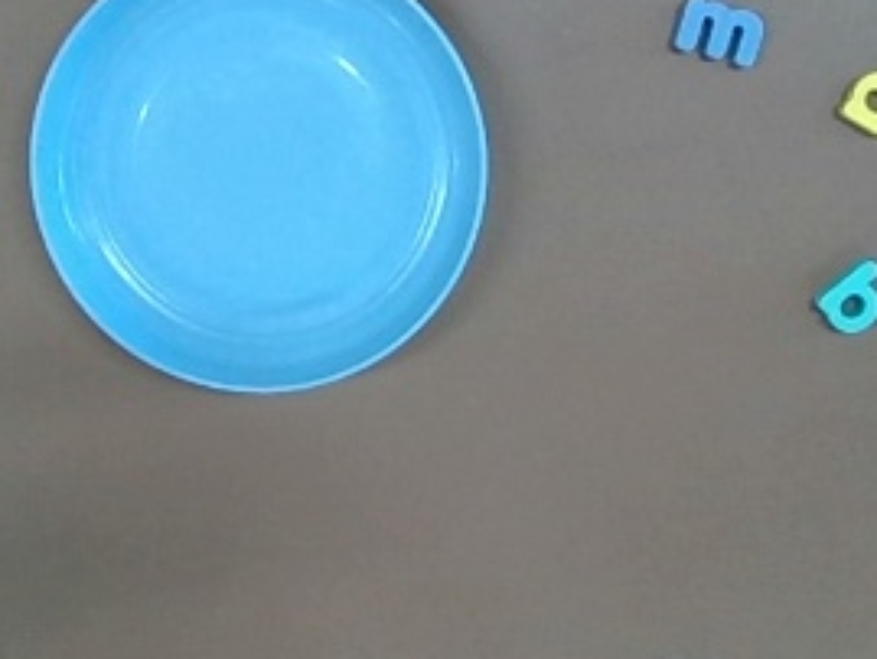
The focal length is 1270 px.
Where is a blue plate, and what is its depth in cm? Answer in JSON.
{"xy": [255, 164], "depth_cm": 56.8}
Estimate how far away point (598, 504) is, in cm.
59.0
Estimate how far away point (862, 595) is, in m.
0.594
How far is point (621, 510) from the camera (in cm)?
59.0
